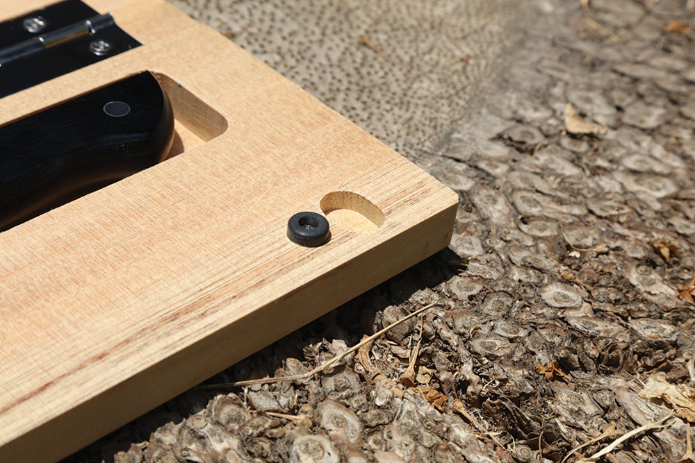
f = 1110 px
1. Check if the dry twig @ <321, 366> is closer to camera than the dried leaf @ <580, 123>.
yep
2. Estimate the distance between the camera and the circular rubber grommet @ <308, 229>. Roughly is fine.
30 cm
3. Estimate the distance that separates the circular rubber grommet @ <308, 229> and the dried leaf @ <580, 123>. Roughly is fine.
17 cm
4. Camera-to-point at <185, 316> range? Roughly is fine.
28 cm
